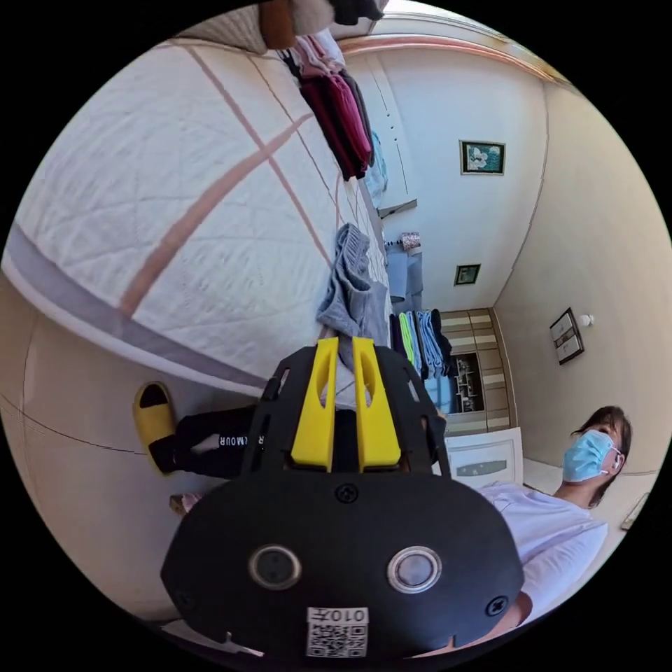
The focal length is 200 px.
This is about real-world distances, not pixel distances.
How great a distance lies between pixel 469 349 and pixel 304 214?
450.8 centimetres

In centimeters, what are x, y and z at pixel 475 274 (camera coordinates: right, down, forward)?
(250.4, -122.5, 293.4)

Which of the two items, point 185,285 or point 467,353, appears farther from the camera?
point 467,353

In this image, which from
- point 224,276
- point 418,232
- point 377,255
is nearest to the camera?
point 224,276

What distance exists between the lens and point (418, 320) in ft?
3.578

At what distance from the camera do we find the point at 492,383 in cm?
324.2

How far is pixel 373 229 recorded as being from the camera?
3.546 feet

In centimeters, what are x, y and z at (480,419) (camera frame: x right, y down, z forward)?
(282.6, 153.4, 311.0)

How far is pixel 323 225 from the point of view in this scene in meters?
0.249

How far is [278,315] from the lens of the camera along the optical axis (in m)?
0.162

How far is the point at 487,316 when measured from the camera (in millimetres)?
3688

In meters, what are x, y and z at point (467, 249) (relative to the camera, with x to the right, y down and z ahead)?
(2.026, -1.450, 2.483)

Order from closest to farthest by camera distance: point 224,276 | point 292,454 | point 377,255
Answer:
point 292,454 → point 224,276 → point 377,255

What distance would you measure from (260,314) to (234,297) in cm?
2.8

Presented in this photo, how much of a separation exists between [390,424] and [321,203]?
31.0 centimetres

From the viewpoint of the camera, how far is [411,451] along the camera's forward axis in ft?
0.202

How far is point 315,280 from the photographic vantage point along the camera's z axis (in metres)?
0.214

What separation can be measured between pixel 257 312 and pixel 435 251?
326.7 centimetres

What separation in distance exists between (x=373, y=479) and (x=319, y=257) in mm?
229

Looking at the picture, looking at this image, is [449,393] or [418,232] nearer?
[418,232]

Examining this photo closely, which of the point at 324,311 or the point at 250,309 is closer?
the point at 250,309

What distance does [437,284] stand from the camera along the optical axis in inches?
131.04

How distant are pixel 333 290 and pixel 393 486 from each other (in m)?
0.234
